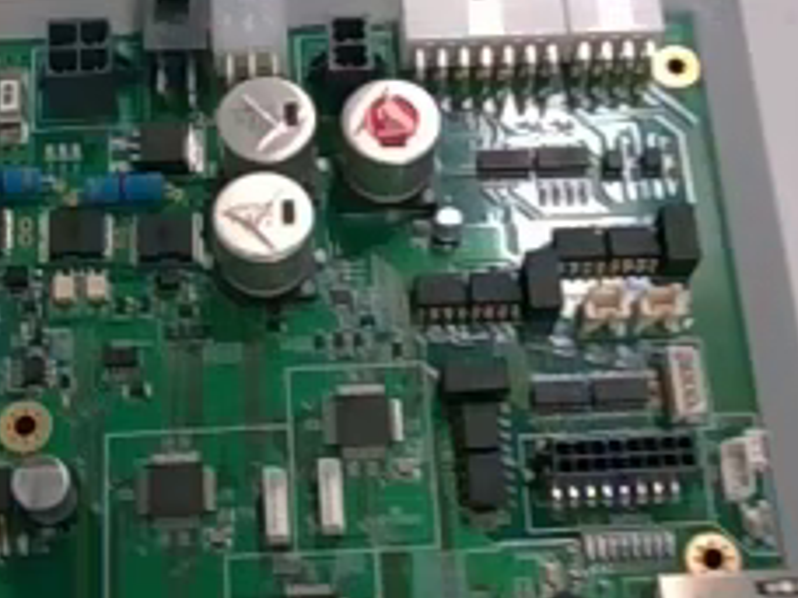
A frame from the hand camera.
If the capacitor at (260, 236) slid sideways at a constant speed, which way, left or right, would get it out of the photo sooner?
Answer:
left
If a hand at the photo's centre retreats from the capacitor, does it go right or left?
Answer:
right
